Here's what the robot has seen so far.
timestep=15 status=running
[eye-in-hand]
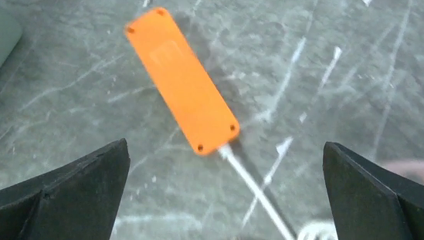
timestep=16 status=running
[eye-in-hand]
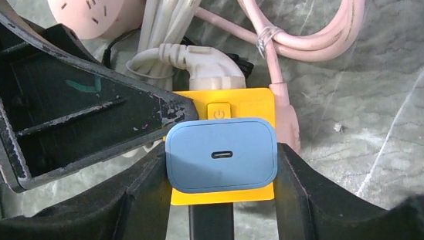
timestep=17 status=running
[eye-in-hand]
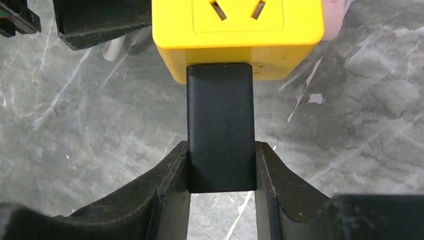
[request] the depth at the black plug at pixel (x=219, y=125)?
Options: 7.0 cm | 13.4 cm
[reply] 13.4 cm
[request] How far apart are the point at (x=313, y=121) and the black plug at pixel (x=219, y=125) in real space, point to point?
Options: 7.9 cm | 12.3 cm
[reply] 7.9 cm
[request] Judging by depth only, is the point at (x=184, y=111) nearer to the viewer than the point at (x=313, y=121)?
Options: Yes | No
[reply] No
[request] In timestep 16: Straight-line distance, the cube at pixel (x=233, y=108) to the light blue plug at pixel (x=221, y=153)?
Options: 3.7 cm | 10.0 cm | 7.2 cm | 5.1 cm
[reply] 5.1 cm
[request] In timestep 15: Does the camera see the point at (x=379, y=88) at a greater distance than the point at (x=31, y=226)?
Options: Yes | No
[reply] Yes
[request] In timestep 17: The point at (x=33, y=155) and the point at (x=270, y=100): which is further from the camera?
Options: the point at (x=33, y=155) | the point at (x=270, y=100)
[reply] the point at (x=33, y=155)
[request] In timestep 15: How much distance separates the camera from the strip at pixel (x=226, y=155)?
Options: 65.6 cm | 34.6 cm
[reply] 34.6 cm
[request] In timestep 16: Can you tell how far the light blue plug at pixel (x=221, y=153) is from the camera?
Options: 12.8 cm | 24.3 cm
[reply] 12.8 cm
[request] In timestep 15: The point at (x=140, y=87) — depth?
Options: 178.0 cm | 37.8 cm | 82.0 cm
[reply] 37.8 cm
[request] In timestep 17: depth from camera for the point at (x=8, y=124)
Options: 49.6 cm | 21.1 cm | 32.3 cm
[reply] 32.3 cm
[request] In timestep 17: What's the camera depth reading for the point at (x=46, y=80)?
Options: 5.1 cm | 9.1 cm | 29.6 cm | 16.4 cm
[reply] 29.6 cm
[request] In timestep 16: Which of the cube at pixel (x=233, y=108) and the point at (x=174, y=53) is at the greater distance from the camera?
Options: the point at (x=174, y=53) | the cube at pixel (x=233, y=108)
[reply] the point at (x=174, y=53)
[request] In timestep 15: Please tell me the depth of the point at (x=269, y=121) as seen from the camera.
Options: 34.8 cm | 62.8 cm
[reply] 34.8 cm
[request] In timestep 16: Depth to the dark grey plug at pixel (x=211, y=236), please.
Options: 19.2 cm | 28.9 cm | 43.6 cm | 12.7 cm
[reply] 19.2 cm
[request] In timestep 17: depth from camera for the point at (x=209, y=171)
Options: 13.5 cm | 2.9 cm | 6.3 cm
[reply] 13.5 cm
